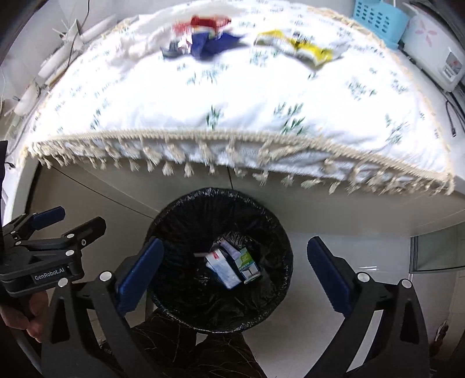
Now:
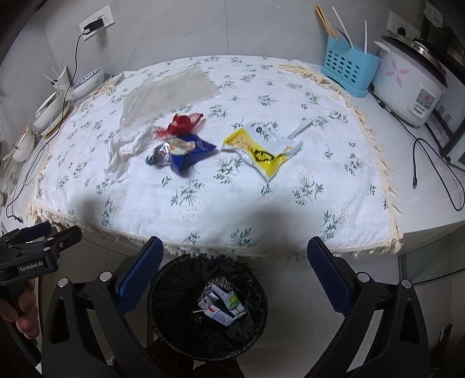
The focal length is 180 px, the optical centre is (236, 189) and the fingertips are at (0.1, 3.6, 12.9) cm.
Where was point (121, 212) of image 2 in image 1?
[118, 104]
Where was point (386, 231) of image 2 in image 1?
[443, 161]
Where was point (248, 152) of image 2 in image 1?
[288, 43]
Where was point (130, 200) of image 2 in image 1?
[133, 90]
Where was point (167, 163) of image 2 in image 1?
[185, 53]
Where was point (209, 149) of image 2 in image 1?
[241, 36]
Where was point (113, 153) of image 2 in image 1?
[121, 48]
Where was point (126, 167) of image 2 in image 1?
[134, 64]
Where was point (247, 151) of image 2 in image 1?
[287, 42]
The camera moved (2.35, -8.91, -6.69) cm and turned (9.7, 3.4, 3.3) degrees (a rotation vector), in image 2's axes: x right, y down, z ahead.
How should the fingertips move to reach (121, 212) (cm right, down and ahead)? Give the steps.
Same point in image 1: (118, 104)
Lens distortion: too large to triangulate
Depth: about 21.5 cm
Right of the camera: about -16.3 cm
Down from the camera: about 3.3 cm
Offset = (right, down, depth) - fingertips = (-16.3, 3.3, 21.5) - (0.1, 3.6, 12.9) = (-16.4, -0.3, 8.6) cm
Is that point where the fingertips would close? no
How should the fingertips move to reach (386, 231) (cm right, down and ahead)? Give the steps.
Same point in image 1: (443, 161)
Lens distortion: too large to triangulate
Depth: about 18.5 cm
Right of the camera: about 21.5 cm
Down from the camera: about 6.0 cm
Offset = (right, down, depth) - fingertips = (21.5, 6.0, 18.5) - (0.1, 3.6, 12.9) = (21.4, 2.4, 5.6) cm
Is that point where the fingertips would close? no
